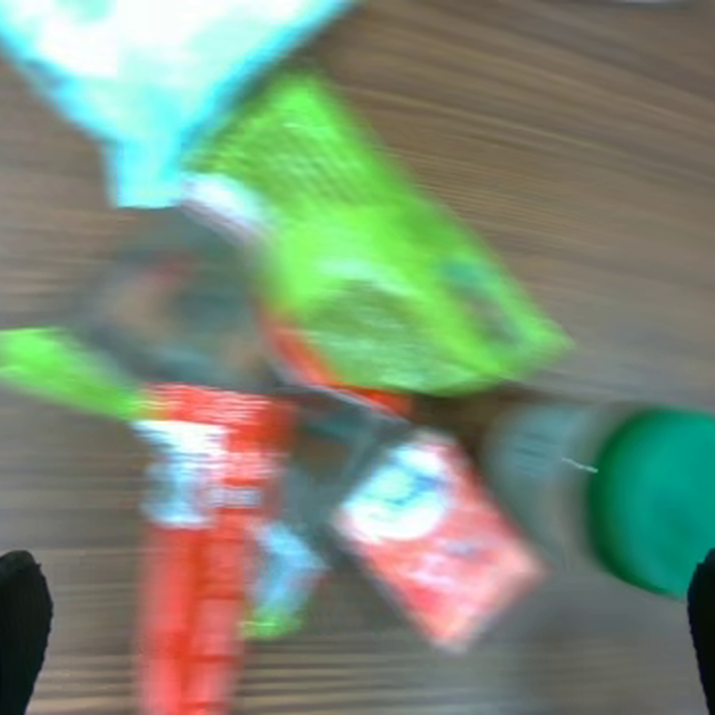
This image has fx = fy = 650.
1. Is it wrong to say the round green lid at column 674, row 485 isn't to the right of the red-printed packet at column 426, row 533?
yes
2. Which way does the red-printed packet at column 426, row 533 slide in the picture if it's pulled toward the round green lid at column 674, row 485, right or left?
right
